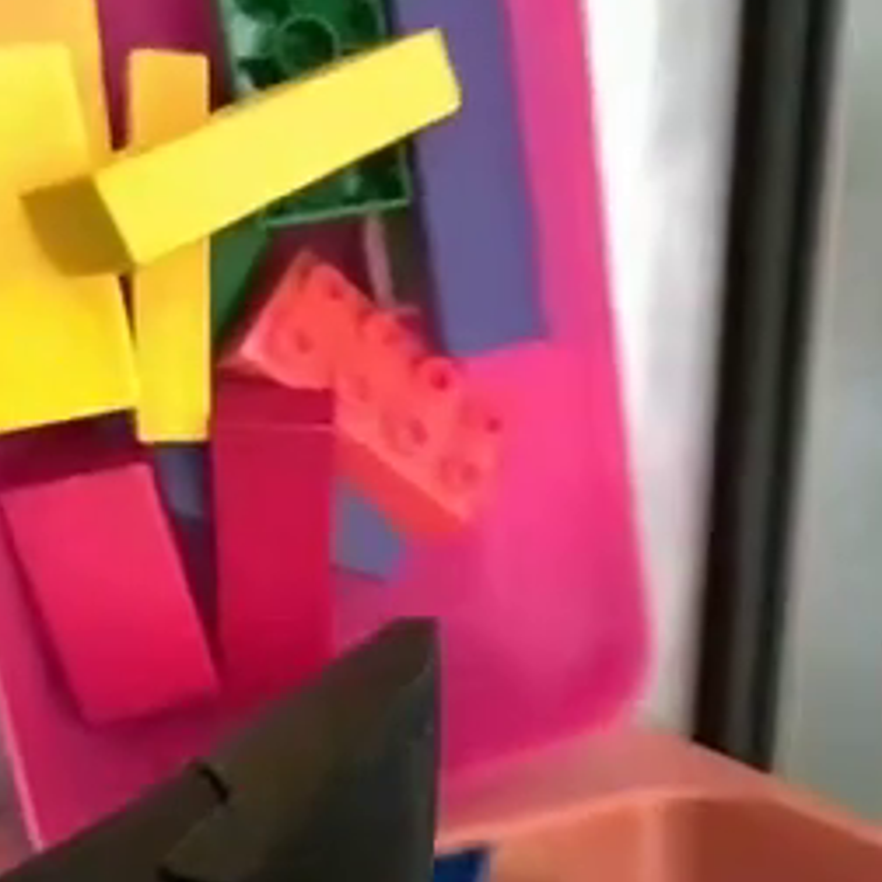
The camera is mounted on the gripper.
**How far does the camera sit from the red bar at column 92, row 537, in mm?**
Approximately 233mm.

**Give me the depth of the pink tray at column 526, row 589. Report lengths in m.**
Roughly 0.279m.

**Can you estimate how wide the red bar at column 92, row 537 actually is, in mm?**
31mm

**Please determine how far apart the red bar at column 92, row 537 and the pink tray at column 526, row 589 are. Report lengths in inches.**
That's roughly 4.0in.

